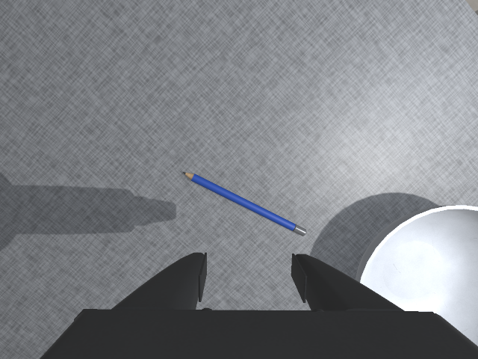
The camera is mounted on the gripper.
How would you describe where the bowl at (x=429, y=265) is, relative to the fingers, on all three gripper axes? (Unit: centimeters) Leave out the unit. Use signs: + is right and down and forward. Answer: (18.8, 5.5, 11.0)
sideways and vertical correction to aim the gripper at the point at (x=355, y=97)? (Unit: centimeters) Leave out the unit. Count right and down as positive. Answer: (10.5, -10.8)
What side-to-side motion aligns the claw with the point at (x=333, y=218)? (Unit: centimeters) Leave out the unit. Positive means right. Answer: 9.0
How far must the end effector move forward until its tips are level with the pen? (Unit: centimeters) Leave out the unit. Answer: 10.6
whats the distance to the point at (x=13, y=24) from the gripper fingers
(Unit: centimeters) Leave out the unit. Answer: 28.4
